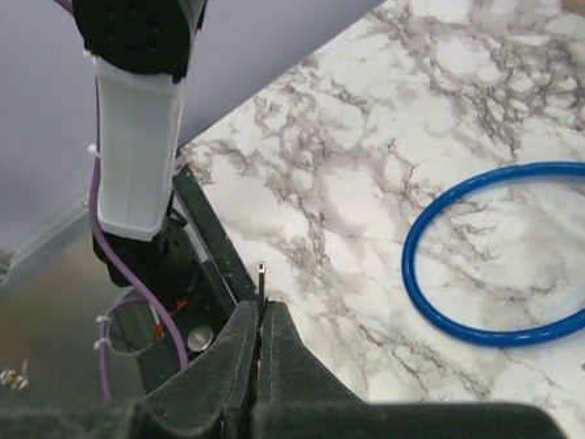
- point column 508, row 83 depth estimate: 57 cm.
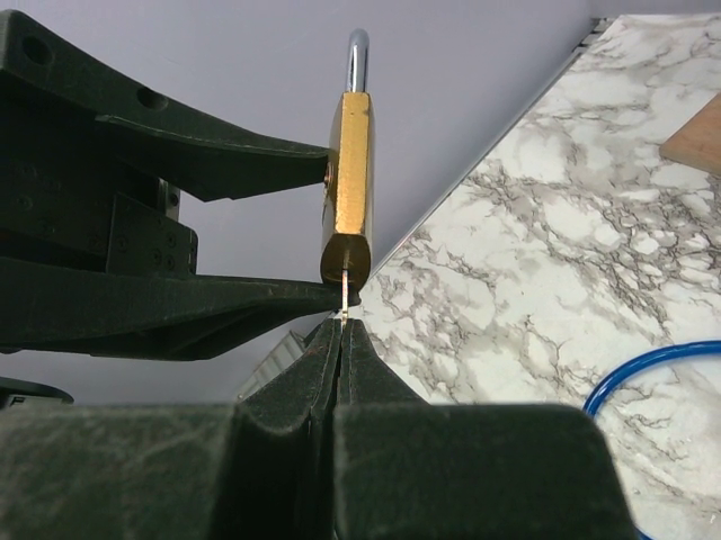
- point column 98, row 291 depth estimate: 13 cm.
